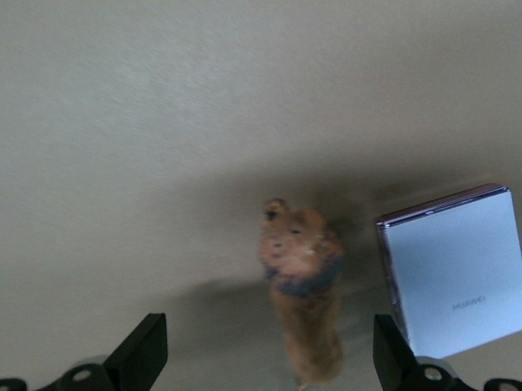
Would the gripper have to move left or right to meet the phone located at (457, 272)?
right
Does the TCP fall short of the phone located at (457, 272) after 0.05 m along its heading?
no
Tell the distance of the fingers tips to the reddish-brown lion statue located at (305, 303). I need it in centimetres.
3 cm
